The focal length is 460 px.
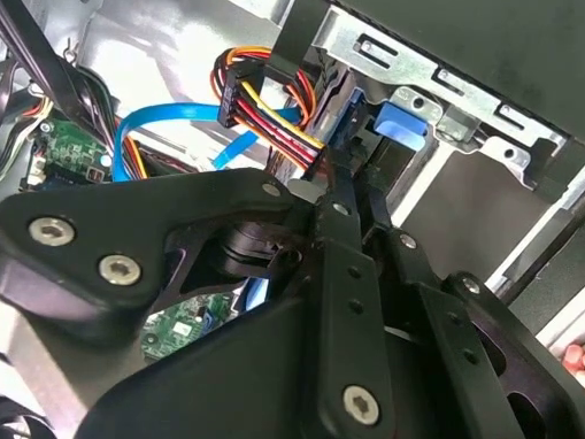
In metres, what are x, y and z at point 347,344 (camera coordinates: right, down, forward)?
(0.009, 0.020, 0.074)

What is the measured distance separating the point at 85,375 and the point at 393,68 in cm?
10.6

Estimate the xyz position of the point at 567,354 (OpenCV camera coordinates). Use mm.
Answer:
(244, 120, 393)

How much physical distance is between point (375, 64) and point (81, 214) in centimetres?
8.8

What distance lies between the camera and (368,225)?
135mm

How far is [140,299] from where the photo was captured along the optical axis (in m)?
0.07

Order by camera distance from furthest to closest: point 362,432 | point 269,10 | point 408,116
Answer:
1. point 408,116
2. point 269,10
3. point 362,432

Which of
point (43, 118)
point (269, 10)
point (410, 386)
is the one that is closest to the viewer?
point (410, 386)

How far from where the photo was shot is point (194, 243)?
3.83 inches

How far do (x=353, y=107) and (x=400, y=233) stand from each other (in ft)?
0.16

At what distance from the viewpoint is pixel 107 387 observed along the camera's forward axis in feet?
0.22

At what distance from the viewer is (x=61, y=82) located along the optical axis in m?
0.19

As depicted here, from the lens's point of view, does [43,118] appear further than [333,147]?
Yes

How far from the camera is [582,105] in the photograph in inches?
4.86

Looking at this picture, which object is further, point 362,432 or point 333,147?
point 333,147

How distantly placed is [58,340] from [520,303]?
146mm

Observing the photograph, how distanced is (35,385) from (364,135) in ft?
0.38

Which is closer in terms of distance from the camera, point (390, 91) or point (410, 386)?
point (410, 386)

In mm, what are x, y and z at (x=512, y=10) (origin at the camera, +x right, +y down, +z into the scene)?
(57, -54, 113)

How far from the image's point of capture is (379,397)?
6.8cm

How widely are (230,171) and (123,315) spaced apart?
5.2 centimetres

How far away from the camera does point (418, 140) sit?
144mm

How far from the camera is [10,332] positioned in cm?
7.3
